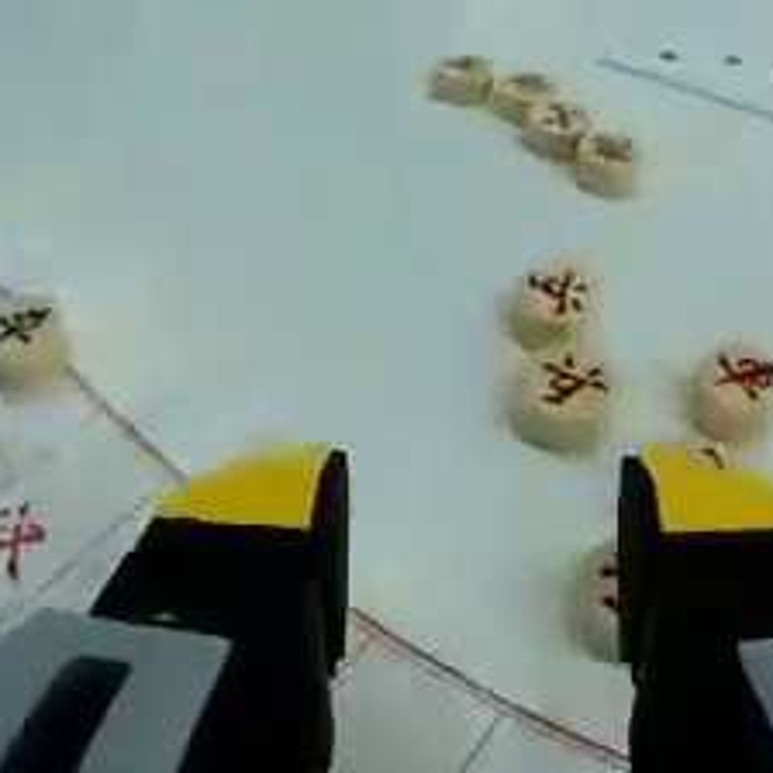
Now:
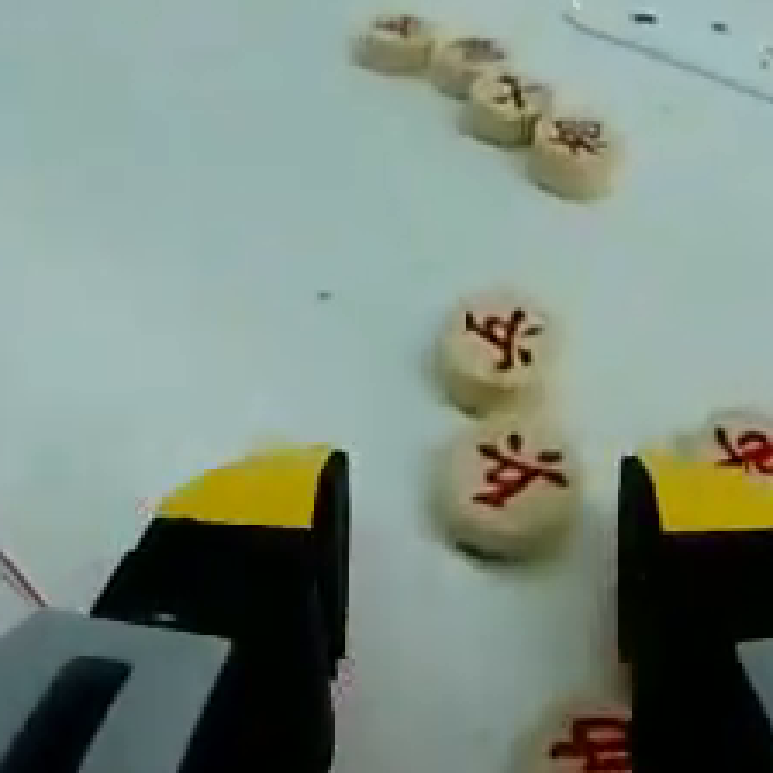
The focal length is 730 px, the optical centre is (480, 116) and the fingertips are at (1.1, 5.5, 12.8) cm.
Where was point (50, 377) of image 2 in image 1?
[203, 336]
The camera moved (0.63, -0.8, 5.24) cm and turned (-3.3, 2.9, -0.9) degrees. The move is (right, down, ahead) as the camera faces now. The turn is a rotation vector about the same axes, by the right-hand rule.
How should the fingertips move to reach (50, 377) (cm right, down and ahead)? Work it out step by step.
Same point in image 1: (203, 336)
Lens distortion: too large to triangulate
Depth: about 13.4 cm
Right of the camera: about -9.6 cm
Down from the camera: about 5.8 cm
From the fingertips = (right, down, depth) - fingertips = (-9.6, 5.8, 13.4) - (1.1, 5.5, 12.8) = (-10.7, 0.3, 0.6) cm
Between the fingers? no
